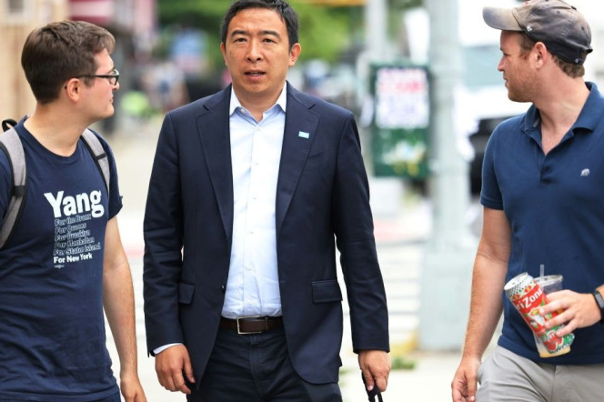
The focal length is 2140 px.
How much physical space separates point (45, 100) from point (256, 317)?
1028 millimetres

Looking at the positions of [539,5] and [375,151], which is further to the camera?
[375,151]

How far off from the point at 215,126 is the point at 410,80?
9403 millimetres

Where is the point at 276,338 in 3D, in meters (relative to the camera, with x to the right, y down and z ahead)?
(-0.09, 0.47, 7.25)

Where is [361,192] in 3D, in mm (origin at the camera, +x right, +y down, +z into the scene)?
(206, -30, 7393)

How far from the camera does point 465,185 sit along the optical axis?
1677cm

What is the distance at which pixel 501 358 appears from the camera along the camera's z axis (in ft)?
23.0

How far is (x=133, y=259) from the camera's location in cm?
2655

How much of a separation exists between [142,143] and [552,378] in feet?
210

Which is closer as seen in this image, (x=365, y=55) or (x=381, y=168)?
(x=381, y=168)

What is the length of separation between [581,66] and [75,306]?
1813mm

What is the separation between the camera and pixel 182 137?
7.50 metres

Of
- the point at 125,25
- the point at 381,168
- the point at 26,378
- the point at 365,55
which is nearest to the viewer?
the point at 26,378

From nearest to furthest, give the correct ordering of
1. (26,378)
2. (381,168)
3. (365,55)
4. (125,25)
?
1. (26,378)
2. (381,168)
3. (365,55)
4. (125,25)

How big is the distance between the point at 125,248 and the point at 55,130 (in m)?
21.0

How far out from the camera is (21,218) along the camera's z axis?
6670 millimetres

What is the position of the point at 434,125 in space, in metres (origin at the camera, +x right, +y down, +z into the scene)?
(1.04, -0.60, 16.81)

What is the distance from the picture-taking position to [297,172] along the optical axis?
7.30 meters

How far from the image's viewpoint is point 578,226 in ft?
21.9

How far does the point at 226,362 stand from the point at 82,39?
1.20 meters

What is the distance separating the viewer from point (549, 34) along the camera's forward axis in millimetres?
6805

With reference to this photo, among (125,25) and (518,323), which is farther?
(125,25)

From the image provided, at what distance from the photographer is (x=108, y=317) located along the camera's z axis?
762 centimetres
